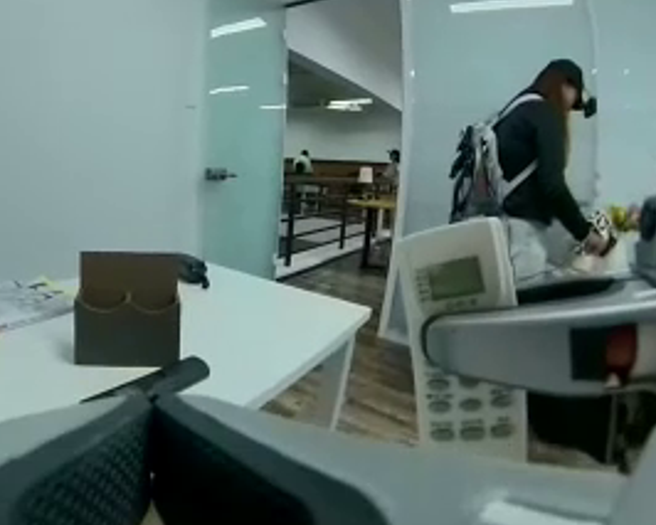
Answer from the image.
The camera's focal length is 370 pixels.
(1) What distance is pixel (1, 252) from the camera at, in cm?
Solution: 106.0 cm
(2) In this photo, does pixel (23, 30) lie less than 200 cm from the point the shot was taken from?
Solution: yes
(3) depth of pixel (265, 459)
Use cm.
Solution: 7.3 cm
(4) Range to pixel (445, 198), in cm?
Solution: 243.1 cm
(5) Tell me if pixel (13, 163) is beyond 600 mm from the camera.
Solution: yes
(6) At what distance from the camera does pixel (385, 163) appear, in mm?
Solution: 4630 mm
